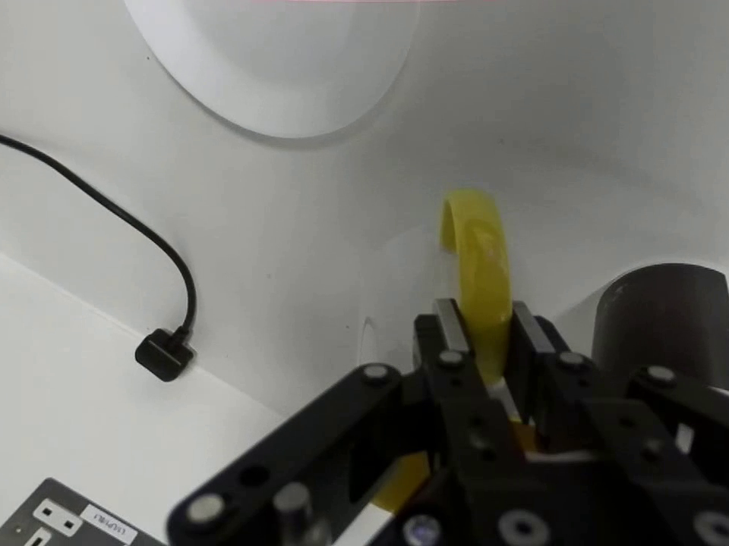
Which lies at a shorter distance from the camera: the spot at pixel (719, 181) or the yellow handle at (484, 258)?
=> The yellow handle at (484, 258) is nearer.
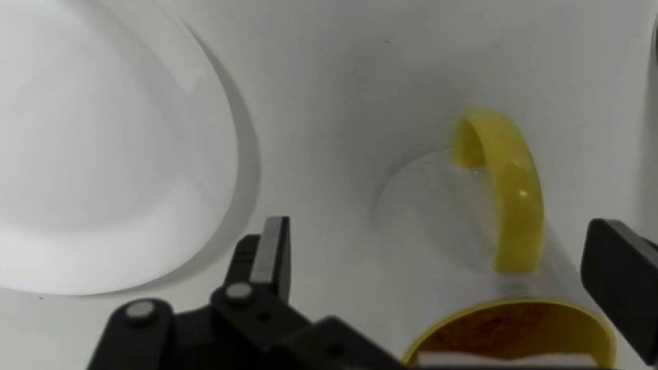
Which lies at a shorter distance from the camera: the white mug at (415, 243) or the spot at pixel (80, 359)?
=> The white mug at (415, 243) is nearer.
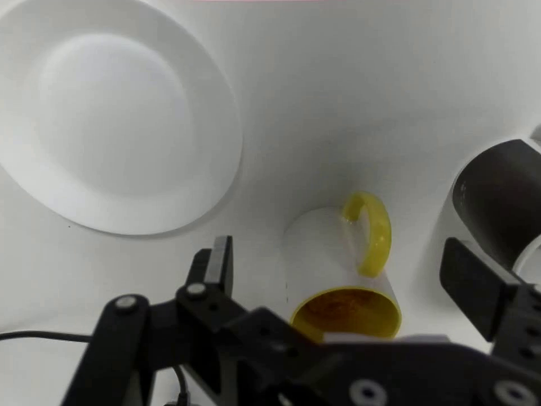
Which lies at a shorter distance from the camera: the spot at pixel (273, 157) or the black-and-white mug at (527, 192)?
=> The black-and-white mug at (527, 192) is nearer.
